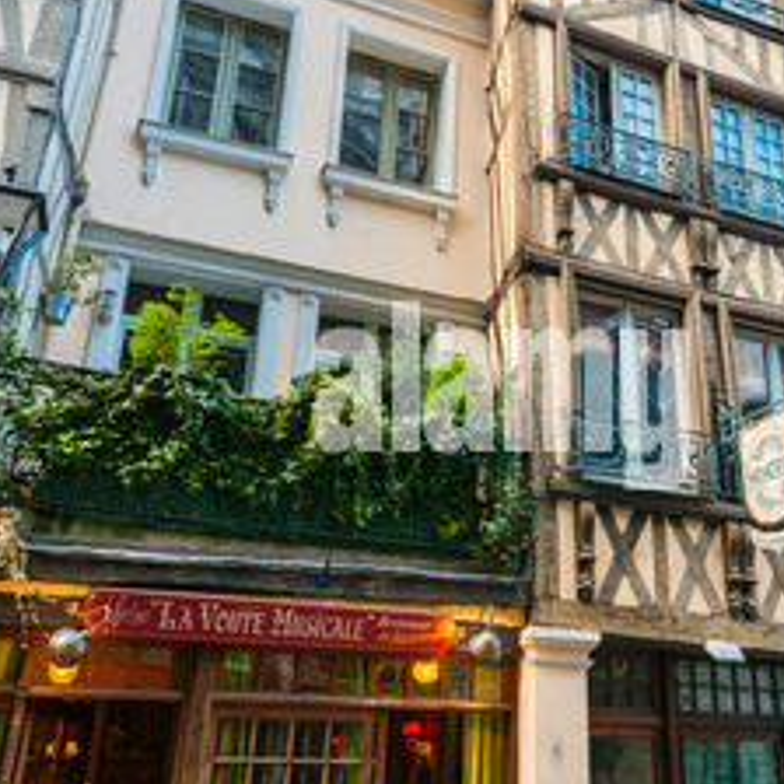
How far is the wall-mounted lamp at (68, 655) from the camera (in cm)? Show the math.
Edge pixels: (68, 626), (68, 683)
Actual span ~ 33.0 cm
Apparent span = 683 - 626 = 57 px
Focal length ~ 850 px
Depth = focal length * actual span / apparent span = 850 * 33.0 / 57 = 492.1 cm
